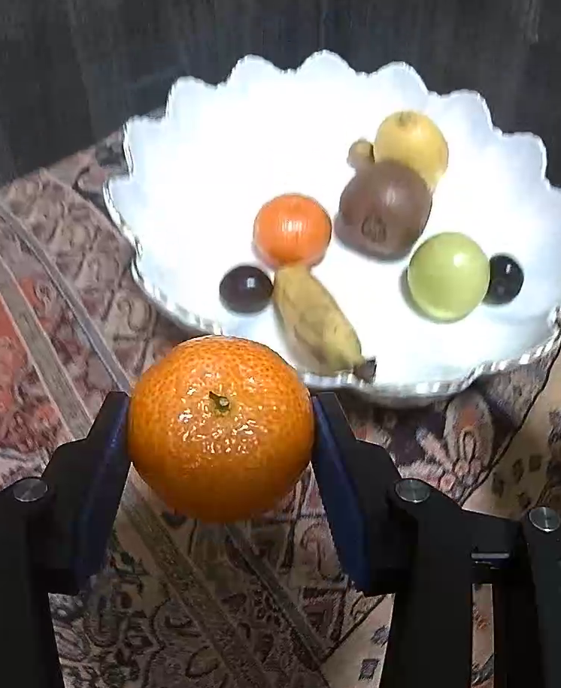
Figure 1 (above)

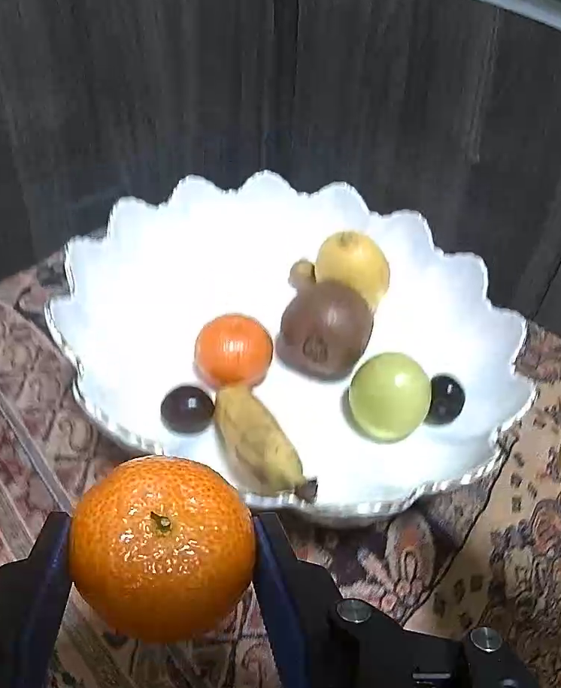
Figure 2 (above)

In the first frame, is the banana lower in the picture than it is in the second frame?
No

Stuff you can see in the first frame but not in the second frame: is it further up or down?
Down

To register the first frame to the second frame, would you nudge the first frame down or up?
Down

